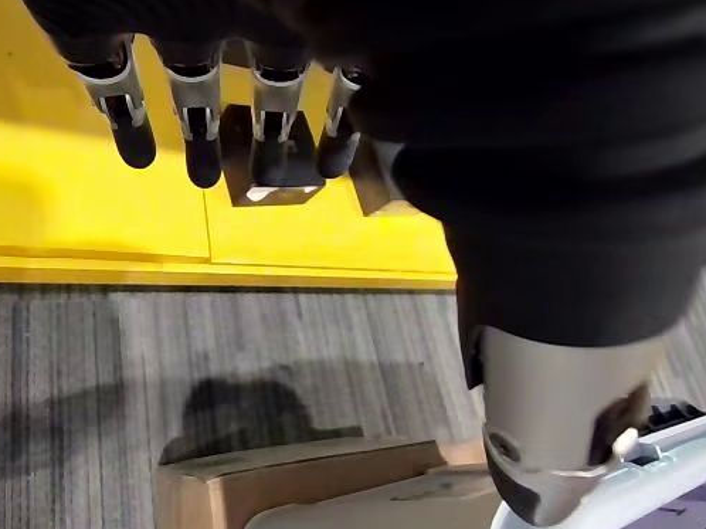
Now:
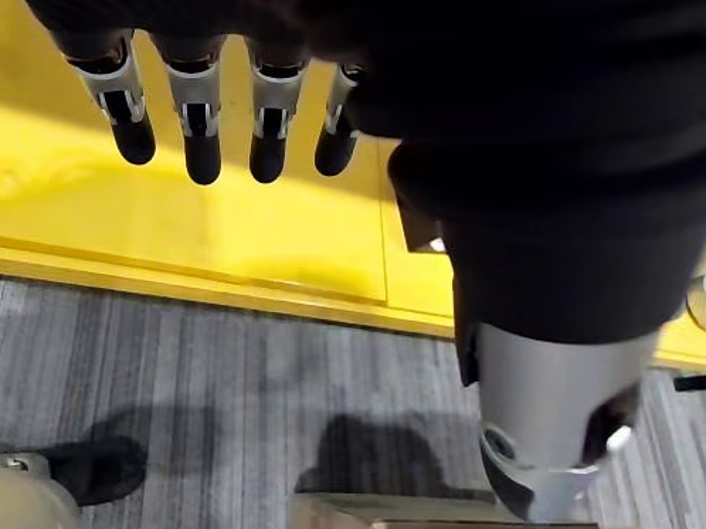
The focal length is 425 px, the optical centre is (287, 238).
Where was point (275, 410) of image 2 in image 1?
[133, 387]
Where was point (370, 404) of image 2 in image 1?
[235, 365]
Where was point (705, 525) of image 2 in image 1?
hidden
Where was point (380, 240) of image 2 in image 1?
[208, 199]
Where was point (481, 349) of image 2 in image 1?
on the gripper
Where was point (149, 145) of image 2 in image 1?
on the gripper
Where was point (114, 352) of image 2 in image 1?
out of view
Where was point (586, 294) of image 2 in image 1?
on the gripper
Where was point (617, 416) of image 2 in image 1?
on the gripper
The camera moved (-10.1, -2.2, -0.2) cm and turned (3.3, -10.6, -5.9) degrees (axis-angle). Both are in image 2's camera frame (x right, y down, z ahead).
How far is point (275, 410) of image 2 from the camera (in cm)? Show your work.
In image 1: (133, 387)
Lens distortion: small
Corrected for the turn = (133, 387) rotated by (-3.3, 10.6, 5.9) degrees = (200, 394)
Disparity in x = 200 - 275 = -75 px
Pixels from centre = 200 - 287 = -87 px
Depth = (focal length × move right - pixels from centre × move ahead) / disparity = (425 × (-10.1) - (-87) × (-0.2)) / (-75) = (-4292.5 - 17.4) / (-75) = -4309.9 / (-75) = 57.5 cm
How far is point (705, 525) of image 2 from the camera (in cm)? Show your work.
In image 1: hidden, so can't triangulate
Estimated depth ≈ 76.9 cm
